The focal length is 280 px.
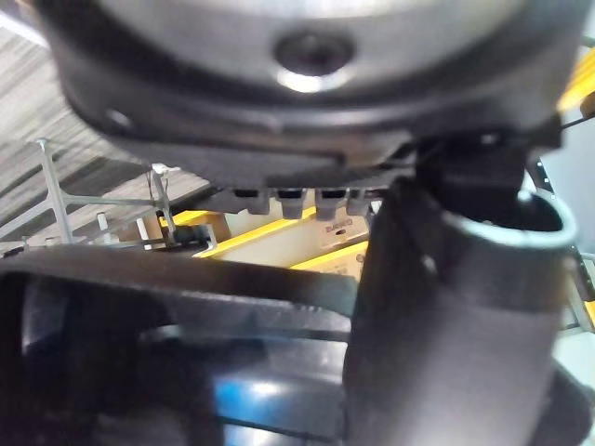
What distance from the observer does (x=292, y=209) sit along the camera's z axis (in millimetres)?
130

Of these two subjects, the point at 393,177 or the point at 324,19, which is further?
the point at 393,177

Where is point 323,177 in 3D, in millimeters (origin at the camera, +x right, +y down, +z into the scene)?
(3, -16, 72)

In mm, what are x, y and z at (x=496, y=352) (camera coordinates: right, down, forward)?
(28, 17, 43)

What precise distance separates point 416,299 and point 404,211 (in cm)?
1.6

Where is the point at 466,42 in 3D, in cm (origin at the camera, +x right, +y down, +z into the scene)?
(2.1, -2.7, 3.8)

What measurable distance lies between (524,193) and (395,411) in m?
0.046

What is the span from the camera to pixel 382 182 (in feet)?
0.233

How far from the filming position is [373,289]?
0.064 meters

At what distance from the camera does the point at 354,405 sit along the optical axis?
0.072m

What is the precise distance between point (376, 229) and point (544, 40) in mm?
42

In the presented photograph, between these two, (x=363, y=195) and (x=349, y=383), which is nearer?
(x=349, y=383)

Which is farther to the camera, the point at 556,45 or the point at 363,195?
the point at 363,195

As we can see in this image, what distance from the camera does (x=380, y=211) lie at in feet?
0.214

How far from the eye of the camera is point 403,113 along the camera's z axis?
0.147 feet

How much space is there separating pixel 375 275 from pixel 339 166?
0.026m

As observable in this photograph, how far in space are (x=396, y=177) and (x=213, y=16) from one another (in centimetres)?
4.4

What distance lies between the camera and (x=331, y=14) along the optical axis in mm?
35

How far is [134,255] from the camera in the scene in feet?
0.618

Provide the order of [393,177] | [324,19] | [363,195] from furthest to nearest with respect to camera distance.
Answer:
[363,195], [393,177], [324,19]

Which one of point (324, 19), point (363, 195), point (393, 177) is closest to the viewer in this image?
point (324, 19)

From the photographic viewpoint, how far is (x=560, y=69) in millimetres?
40
